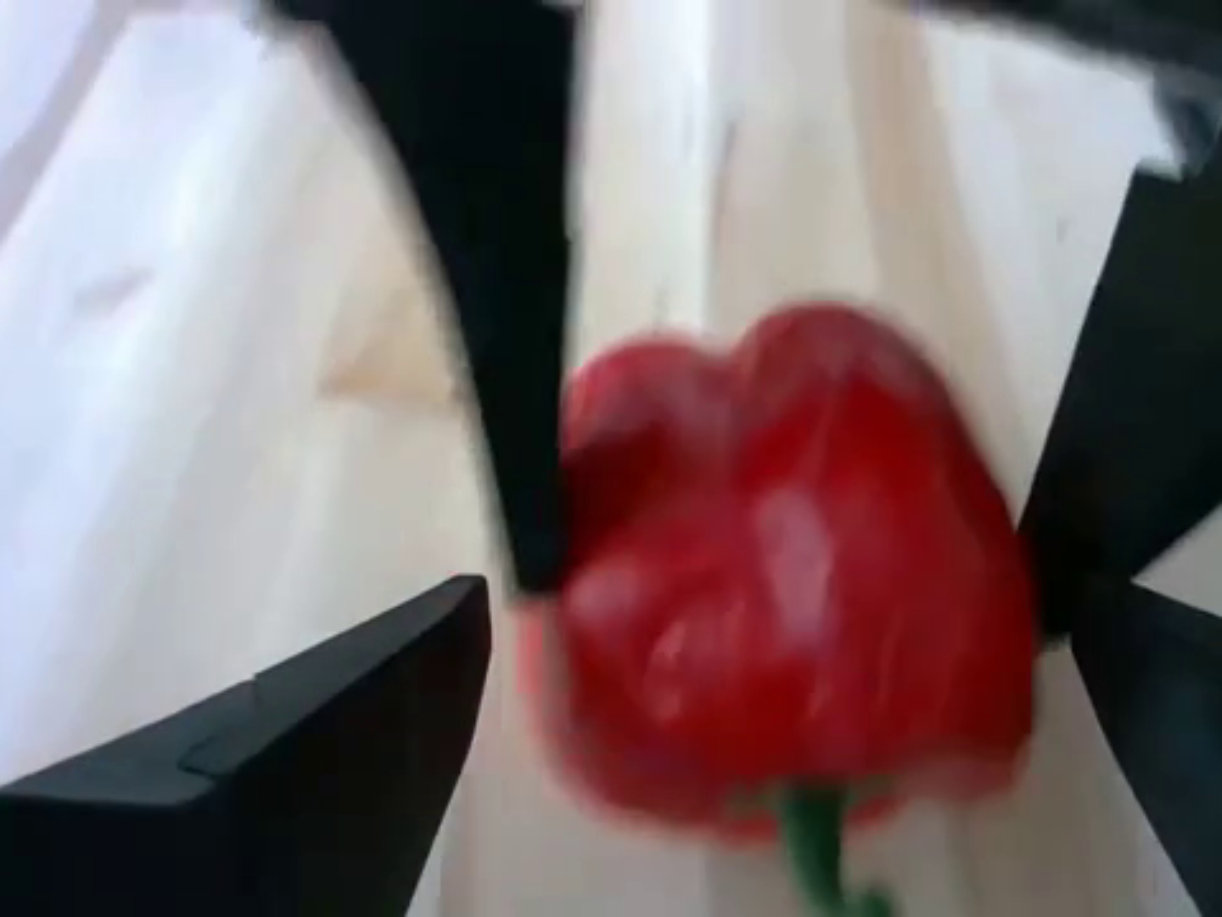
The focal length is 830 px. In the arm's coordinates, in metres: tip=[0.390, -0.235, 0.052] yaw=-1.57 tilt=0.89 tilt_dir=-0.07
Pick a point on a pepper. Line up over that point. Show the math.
Pepper: at (782, 648)
Where the gripper would land: (788, 611)
Gap right in the image ≈ -0.002 m
Gap up in the image ≈ -0.007 m
Image right, in the arm's axes = (cos(yaw), sin(yaw)) = (cos(-1.57), sin(-1.57)) = (0.001, -1.000)
Image up, in the arm's axes = (-sin(yaw), cos(yaw)) = (1.000, 0.001)
Move = gap right * image right + gap up * image up = -0.002 * (0.001, -1.000) + (-0.007) * (1.000, 0.001) = (-0.007, 0.002) m
Goal = tip + move = (0.390, -0.235) + (-0.007, 0.002) = (0.383, -0.233) m
Distance to move = sqrt((-0.007)^2 + 0.002^2) = 0.007 m
Lined up before moving (within 0.02 m)? 0.007 < 0.02, so yes
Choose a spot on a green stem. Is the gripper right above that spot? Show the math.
Green stem: at (810, 803)
Where the gripper would land: (788, 611)
Gap right in the image ≈ 0.004 m
Gap up in the image ≈ -0.022 m
Image right, in the arm's axes = (cos(yaw), sin(yaw)) = (cos(-1.57), sin(-1.57)) = (0.001, -1.000)
Image up, in the arm's axes = (-sin(yaw), cos(yaw)) = (1.000, 0.001)
Move = gap right * image right + gap up * image up = 0.004 * (0.001, -1.000) + (-0.022) * (1.000, 0.001) = (-0.022, -0.004) m
Goal = tip + move = (0.390, -0.235) + (-0.022, -0.004) = (0.368, -0.239) m
Distance to move = sqrt((-0.022)^2 + (-0.004)^2) = 0.022 m
Lined up (within 0.02 m)? 0.022 >= 0.02, so no
